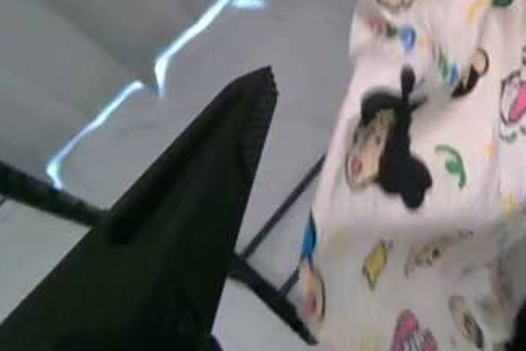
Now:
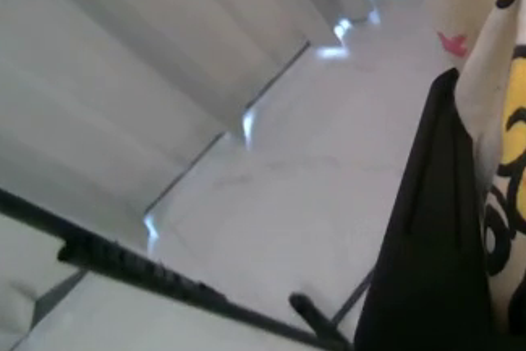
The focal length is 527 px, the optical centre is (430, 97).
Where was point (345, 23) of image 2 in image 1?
out of view
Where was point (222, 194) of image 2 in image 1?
[132, 142]
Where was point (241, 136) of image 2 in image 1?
[154, 85]
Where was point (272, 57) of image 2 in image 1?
[182, 5]
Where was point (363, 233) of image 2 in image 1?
[274, 175]
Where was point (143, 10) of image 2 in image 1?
out of view
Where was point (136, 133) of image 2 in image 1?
[37, 79]
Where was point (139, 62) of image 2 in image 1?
[37, 5]
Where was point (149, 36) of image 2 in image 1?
out of view
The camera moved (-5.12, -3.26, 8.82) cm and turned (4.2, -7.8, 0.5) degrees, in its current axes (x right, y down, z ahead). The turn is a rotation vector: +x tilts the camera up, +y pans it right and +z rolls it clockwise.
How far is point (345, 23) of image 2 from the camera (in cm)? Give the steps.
Same point in image 1: out of view, so can't triangulate
Depth ≈ 175.6 cm
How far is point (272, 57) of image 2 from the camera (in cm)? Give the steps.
Same point in image 1: (182, 5)
Lens distortion: small
Corrected for the turn = (182, 5) rotated by (-4.2, 7.8, -0.5) degrees = (266, 50)
Shift in y = 50 − 57 = -7 px, too small to triangulate
Depth ≈ 166.2 cm
